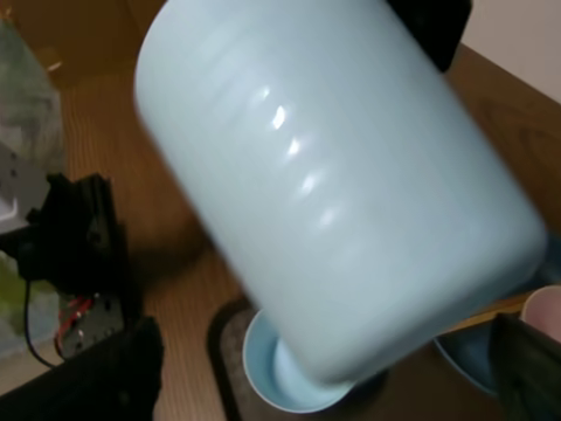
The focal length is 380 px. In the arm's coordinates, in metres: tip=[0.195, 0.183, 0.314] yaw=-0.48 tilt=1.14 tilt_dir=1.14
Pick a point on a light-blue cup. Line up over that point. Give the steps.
Light-blue cup: pixel (288, 390)
Spot straight below the gripper: (315, 347)
Offset right in the image ≈ -0.061 m
Offset up in the image ≈ 0.076 m (measured in the arm's xy plane; from this camera angle, the point appears below the landing spot)
Image right, in the arm's axes = (cos(yaw), sin(yaw)) = (cos(-0.48), sin(-0.48)) = (0.887, -0.462)
Image up, in the arm's axes = (-sin(yaw), cos(yaw)) = (0.462, 0.887)
Move = offset right × image right + offset up × image up = -0.061 × (0.887, -0.462) + 0.076 × (0.462, 0.887) = (-0.019, 0.096) m
Target = tip + move = (0.195, 0.183) + (-0.019, 0.096) = (0.176, 0.279) m
Distance to move = √((-0.019)² + 0.096²) = 0.098 m
Lined up to begin with (within 0.02 m)? 0.098 ≥ 0.02, so no
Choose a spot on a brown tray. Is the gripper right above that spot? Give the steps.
Brown tray: pixel (422, 392)
Spot straight below the gripper: (315, 347)
Offset right in the image ≈ 0.073 m
Offset up in the image ≈ 0.073 m (measured in the arm's xy plane; from this camera angle, the point appears below the landing spot)
Image right, in the arm's axes = (cos(yaw), sin(yaw)) = (cos(-0.48), sin(-0.48)) = (0.887, -0.462)
Image up, in the arm's axes = (-sin(yaw), cos(yaw)) = (0.462, 0.887)
Move = offset right × image right + offset up × image up = 0.073 × (0.887, -0.462) + 0.073 × (0.462, 0.887) = (0.098, 0.031) m
Target = tip + move = (0.195, 0.183) + (0.098, 0.031) = (0.293, 0.214) m
Distance to move = √(0.098² + 0.031²) = 0.103 m
Lined up (within 0.02 m)? 0.103 ≥ 0.02, so no
